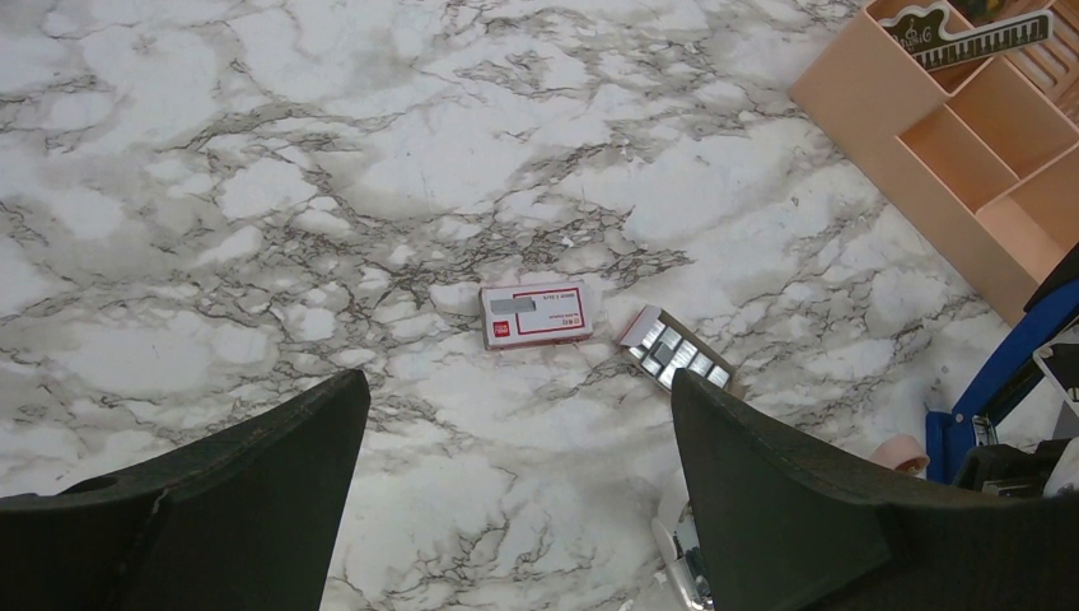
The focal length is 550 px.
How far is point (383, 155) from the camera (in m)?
0.376
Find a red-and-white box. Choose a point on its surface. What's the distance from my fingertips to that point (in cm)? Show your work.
Where the fingertips would meet: at (517, 382), depth ≈ 14.9 cm
Red-and-white box: at (537, 315), depth ≈ 34.8 cm
Ahead = object depth - fingertip depth = 34.8 - 14.9 = 19.9 cm
Right of the fingertips ≈ 0.3 cm
Down from the fingertips ≈ -1.7 cm
Straight-line distance = √(ahead² + right² + down²) = √(19.9² + 0.3² + (-1.7)²) = 20.0 cm
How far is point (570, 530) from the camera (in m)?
0.333
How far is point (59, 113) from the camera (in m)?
0.346
